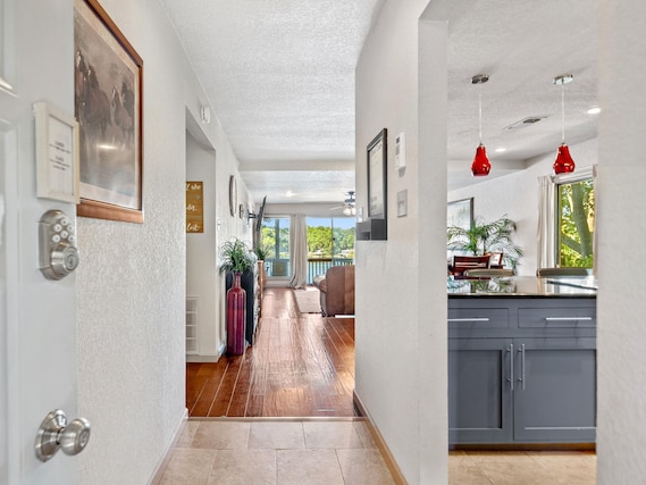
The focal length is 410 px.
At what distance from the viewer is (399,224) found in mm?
2000

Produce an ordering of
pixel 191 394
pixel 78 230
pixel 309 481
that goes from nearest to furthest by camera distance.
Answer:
pixel 78 230
pixel 309 481
pixel 191 394

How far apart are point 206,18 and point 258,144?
3.07 m

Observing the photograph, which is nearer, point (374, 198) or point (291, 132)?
point (374, 198)

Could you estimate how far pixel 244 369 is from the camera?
376 cm

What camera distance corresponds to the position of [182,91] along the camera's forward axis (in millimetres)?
2599

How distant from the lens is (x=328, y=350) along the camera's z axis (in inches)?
178

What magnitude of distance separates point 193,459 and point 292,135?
11.9ft

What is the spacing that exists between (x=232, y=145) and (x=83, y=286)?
4376 millimetres

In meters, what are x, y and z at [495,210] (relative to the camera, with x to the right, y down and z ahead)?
(3.34, -0.62, 8.12)

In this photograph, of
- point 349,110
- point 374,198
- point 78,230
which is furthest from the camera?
point 349,110

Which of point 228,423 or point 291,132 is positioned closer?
point 228,423

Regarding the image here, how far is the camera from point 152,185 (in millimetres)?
1993

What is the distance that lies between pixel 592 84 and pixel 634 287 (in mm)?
3728

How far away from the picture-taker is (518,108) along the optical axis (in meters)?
4.27

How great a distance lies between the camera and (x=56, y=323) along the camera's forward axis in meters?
0.64

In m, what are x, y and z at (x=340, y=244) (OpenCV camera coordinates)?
(0.50, 0.07, 12.46)

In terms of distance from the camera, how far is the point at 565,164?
362cm

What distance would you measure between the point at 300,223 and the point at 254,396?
9080 millimetres

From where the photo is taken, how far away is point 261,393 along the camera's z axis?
3.16 m

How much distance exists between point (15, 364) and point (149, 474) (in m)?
1.64

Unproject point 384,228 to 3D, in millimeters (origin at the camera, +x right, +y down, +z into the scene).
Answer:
(330, -73, 2241)

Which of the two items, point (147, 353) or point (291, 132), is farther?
point (291, 132)
